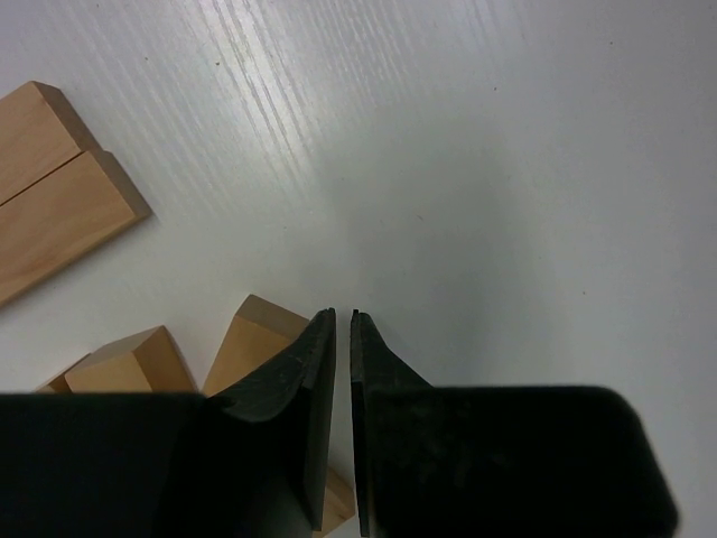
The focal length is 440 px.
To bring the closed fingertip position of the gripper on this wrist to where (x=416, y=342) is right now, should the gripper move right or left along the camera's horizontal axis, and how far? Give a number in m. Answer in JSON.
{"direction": "right", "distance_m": 0.027}

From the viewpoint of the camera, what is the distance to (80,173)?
13.8 cm

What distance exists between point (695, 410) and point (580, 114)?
0.133 metres

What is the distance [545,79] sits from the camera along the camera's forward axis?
0.486 ft

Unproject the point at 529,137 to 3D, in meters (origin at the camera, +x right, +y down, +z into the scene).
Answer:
(0.058, -0.046, 0.153)

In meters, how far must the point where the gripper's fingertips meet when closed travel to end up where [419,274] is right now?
0.035

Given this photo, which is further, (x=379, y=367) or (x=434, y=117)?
(x=434, y=117)

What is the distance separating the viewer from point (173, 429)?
0.120 ft

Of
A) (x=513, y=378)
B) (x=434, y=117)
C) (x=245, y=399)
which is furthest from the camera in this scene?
(x=513, y=378)

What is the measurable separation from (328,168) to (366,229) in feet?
0.082

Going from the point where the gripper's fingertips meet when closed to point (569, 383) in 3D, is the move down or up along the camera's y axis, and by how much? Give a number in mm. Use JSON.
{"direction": "down", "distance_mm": 28}

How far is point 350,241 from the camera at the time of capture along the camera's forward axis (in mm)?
159

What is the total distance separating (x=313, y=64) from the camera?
0.145 meters

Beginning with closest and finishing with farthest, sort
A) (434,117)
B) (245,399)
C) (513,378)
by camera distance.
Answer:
1. (245,399)
2. (434,117)
3. (513,378)

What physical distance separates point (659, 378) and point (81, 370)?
0.216 metres

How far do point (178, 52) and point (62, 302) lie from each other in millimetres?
99

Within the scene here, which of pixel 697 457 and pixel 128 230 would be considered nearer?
pixel 128 230

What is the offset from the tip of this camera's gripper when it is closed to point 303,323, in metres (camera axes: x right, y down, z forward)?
(-0.015, 0.001, 0.011)

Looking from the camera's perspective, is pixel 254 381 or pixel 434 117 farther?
pixel 434 117

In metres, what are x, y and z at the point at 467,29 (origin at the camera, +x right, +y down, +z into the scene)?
(0.035, -0.079, 0.144)

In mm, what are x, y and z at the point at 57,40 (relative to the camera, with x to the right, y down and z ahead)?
(-98, -74, 140)

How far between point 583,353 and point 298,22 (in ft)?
0.526

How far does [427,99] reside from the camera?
0.149m

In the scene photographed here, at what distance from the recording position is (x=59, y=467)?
0.030 metres

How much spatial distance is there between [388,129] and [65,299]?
0.133 metres

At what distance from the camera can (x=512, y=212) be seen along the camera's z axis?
0.159 metres

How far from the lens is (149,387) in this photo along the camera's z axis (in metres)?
0.144
